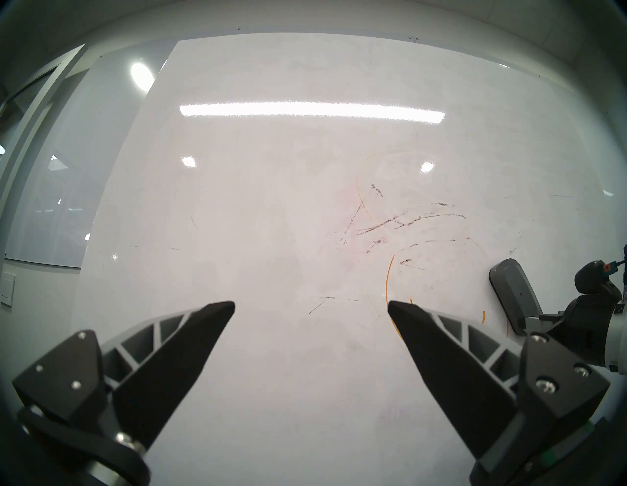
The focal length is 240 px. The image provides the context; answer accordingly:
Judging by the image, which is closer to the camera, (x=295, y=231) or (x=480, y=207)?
(x=295, y=231)

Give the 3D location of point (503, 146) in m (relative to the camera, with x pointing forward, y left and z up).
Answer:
(0.452, -0.414, 0.205)

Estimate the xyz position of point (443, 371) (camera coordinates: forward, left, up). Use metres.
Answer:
(0.072, -0.044, -0.043)

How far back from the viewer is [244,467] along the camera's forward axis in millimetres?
261

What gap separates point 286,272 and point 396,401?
23.5 centimetres

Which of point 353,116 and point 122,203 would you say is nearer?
point 122,203

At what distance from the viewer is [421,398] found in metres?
0.298

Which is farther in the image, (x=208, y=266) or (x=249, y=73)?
(x=249, y=73)

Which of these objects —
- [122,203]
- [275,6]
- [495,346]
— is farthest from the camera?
[275,6]

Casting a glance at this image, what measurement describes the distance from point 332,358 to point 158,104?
60.0cm

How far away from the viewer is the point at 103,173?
419mm

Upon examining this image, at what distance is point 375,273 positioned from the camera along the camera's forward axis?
1.167ft

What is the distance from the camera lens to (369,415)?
0.290 meters

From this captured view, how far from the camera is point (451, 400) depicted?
67 mm

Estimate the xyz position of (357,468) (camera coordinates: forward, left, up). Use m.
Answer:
(0.265, -0.061, -0.301)

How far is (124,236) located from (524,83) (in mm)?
1080

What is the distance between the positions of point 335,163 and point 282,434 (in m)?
0.423

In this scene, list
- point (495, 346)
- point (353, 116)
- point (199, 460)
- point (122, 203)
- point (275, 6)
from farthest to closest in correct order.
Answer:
point (275, 6) → point (353, 116) → point (122, 203) → point (199, 460) → point (495, 346)

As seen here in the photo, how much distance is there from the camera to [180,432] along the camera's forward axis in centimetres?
27.1

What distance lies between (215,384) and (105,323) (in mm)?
200

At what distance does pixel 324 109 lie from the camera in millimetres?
461

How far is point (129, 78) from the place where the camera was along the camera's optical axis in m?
0.522

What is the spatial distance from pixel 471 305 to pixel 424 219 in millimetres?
154
